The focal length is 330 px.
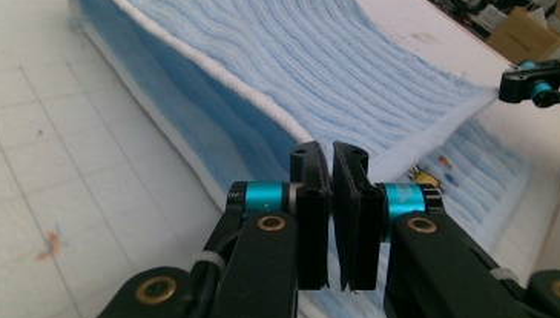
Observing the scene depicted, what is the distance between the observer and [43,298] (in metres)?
0.11

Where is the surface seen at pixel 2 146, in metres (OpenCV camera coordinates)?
(-0.111, -0.005, 0.135)

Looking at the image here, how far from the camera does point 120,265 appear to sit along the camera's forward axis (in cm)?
12.2

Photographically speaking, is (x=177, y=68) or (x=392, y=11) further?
(x=392, y=11)

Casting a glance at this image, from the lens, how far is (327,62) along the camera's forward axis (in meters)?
0.25

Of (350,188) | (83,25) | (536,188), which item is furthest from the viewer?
(536,188)

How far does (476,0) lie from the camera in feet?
10.12

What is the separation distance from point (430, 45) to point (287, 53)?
9.82 inches

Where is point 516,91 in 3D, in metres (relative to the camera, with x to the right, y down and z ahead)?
(0.186, -0.053, 0.252)

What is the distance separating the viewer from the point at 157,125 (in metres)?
0.17

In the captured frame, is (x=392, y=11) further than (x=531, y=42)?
No

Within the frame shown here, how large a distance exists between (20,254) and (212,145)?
8.7 centimetres

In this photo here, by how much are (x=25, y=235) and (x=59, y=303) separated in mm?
28

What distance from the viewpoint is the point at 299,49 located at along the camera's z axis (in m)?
0.25

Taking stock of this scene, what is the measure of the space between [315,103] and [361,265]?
14.7 centimetres

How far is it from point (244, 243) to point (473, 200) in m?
0.21

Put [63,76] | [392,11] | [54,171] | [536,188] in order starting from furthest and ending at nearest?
[392,11] > [536,188] > [63,76] > [54,171]

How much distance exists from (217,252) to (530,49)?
3.18m

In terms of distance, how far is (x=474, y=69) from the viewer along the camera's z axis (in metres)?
0.40

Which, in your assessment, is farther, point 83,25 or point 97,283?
point 83,25

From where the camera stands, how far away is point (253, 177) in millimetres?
165

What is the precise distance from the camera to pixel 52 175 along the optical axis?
0.14 metres

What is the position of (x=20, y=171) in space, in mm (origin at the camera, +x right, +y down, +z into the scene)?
(-100, 5, 132)
